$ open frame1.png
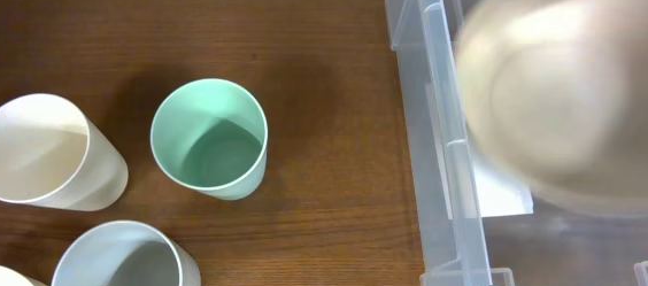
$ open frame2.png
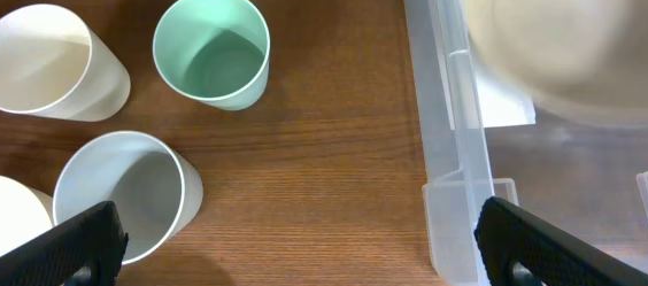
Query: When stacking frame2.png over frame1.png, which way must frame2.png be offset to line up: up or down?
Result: down
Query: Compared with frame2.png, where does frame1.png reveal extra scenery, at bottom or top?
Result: top
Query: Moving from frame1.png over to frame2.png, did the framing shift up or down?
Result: down
